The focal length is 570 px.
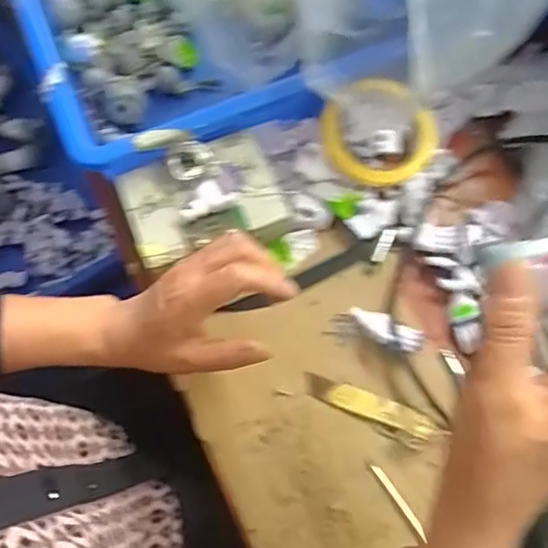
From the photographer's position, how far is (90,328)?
1.315ft

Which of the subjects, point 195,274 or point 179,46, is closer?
point 195,274

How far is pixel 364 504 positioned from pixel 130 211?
29.3 centimetres

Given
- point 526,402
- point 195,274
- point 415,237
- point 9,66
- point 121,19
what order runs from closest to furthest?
point 526,402 < point 195,274 < point 415,237 < point 121,19 < point 9,66

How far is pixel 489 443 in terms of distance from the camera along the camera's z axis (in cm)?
23.0

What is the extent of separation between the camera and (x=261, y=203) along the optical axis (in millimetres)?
469

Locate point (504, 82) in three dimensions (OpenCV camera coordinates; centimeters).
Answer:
(21.6, -17.9, 53.4)

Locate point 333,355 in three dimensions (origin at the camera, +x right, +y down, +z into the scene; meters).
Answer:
(0.048, 0.066, 0.464)

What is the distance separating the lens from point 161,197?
1.553ft

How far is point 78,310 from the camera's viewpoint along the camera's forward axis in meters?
0.415

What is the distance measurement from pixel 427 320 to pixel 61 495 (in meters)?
0.310

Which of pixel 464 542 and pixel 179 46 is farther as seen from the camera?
pixel 179 46

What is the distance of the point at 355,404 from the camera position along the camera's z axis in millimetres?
449

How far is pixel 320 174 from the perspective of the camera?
1.670ft

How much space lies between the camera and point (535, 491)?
231 millimetres

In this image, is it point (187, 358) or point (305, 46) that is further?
point (305, 46)

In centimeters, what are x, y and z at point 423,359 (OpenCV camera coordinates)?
(11.7, 6.7, 44.9)

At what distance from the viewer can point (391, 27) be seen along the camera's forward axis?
0.460 metres

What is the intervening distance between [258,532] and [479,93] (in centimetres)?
42.9

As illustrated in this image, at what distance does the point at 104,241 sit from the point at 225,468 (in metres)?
0.494

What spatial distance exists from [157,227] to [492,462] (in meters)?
0.316

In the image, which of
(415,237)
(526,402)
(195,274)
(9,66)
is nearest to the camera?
(526,402)

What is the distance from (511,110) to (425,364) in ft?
0.868
